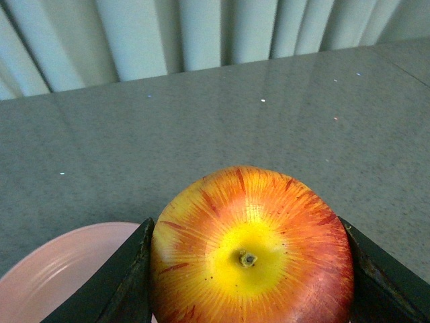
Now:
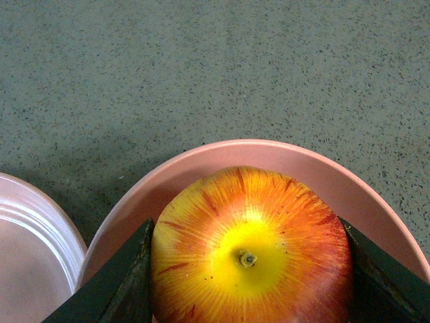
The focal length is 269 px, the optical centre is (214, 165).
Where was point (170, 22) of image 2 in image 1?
[229, 136]
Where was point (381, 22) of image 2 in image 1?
[365, 144]
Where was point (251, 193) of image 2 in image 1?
moved
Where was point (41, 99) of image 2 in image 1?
[154, 183]
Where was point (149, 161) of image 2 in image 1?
hidden
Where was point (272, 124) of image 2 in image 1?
hidden
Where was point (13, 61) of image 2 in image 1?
[134, 157]
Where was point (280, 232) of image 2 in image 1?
moved
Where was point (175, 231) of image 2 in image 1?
moved
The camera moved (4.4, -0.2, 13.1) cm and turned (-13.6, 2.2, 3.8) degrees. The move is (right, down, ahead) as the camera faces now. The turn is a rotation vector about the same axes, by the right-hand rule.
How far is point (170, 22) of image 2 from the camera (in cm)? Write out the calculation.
Same point in image 1: (229, 136)
Lens distortion: small
Without the rotation = (229, 136) rotated by (13.6, -2.2, -3.8) degrees = (215, 68)
Parallax in y = 68 - 22 = 46 px
Pixels from centre = 68 - 165 = -97 px
Depth = (focal length * move down - pixels from centre * move ahead) / parallax = (269 * (-0.2) - (-97) * 13.1) / 46 = (-53.8 - (-1270.7)) / 46 = 1216.9 / 46 = 26.5 cm
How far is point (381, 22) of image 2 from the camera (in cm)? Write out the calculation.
Same point in image 1: (365, 144)
Lens distortion: small
Without the rotation = (365, 144) rotated by (13.6, -2.2, -3.8) degrees = (355, 68)
Parallax in y = 68 - 22 = 46 px
Pixels from centre = 68 - 165 = -97 px
Depth = (focal length * move down - pixels from centre * move ahead) / parallax = (269 * (-0.2) - (-97) * 13.1) / 46 = (-53.8 - (-1270.7)) / 46 = 1216.9 / 46 = 26.5 cm
